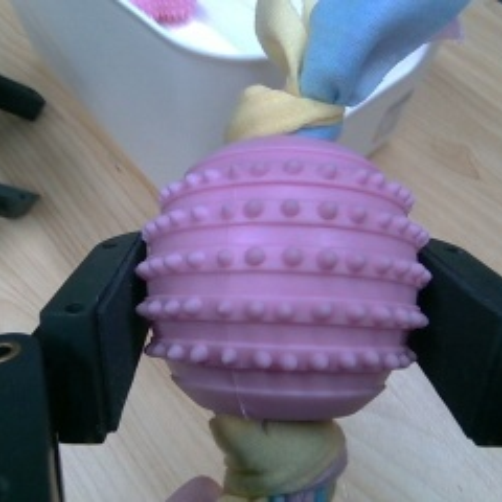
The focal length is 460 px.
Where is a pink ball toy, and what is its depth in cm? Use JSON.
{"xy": [283, 272], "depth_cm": 7.1}
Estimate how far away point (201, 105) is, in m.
0.17
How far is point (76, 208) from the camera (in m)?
0.29
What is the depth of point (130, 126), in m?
0.25
